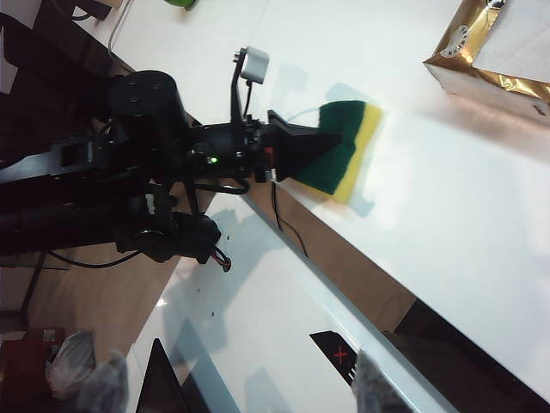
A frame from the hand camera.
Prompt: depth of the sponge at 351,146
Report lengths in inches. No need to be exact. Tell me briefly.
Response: It's roughly 16 inches from the lens.

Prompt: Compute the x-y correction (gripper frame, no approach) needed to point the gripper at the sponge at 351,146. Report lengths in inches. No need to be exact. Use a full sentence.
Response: It's 3 inches to the right and 3 inches down in the gripper's frame.

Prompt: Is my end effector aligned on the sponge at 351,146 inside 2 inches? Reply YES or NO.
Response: NO.

